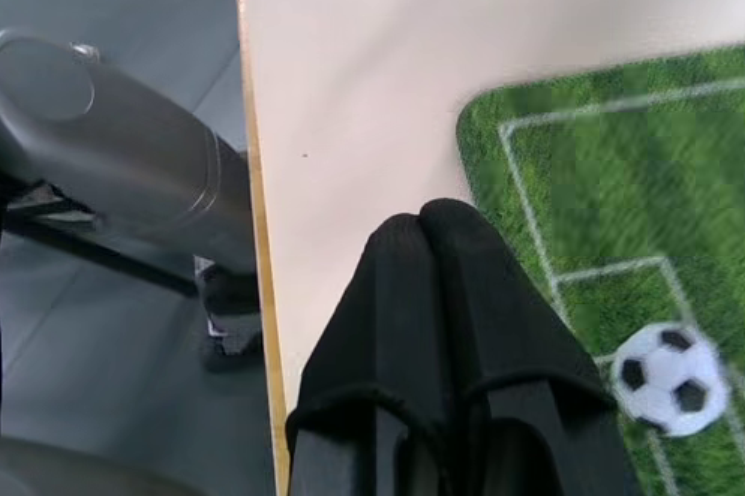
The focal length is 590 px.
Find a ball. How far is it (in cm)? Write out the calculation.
Pixel: (669, 379)
Edges: (650, 326), (688, 435)
Size in the image = sqrt((688 - 650)**2 + (435 - 326)**2) = 115 px
Actual size ~ 2.4 cm
Distance from the camera = focal length * actual size / size in the image = 590 * 2.4 / 115 = 12.3 cm
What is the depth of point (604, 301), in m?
0.144
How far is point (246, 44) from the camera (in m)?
0.199
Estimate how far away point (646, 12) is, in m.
0.189
